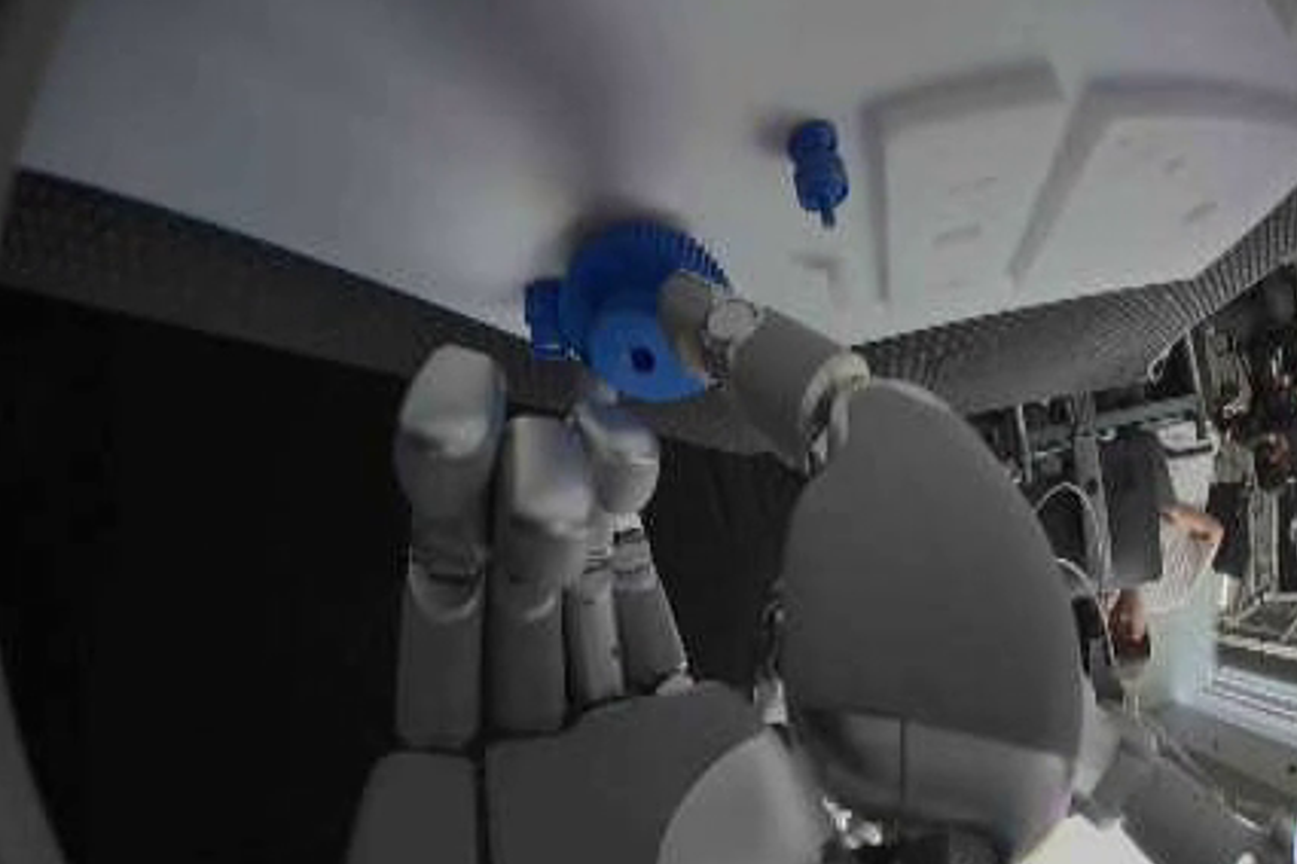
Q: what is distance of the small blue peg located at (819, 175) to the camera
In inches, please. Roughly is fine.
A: 4 in
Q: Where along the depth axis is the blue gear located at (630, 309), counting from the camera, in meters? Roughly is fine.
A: 0.12 m
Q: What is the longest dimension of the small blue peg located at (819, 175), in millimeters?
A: 24 mm
